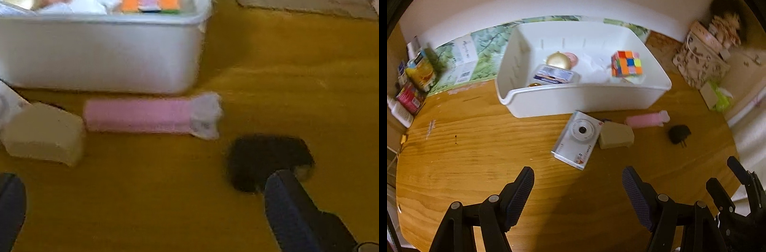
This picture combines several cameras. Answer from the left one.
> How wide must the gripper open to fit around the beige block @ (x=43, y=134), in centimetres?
4.4 centimetres, roughly.
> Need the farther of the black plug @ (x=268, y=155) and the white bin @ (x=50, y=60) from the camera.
The white bin, it's more distant.
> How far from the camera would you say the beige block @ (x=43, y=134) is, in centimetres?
The depth is 26.8 centimetres.
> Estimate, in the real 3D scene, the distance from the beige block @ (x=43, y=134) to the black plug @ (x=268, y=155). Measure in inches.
6.3 inches or so.
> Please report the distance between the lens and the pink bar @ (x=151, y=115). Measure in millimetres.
About 282 millimetres from the camera.
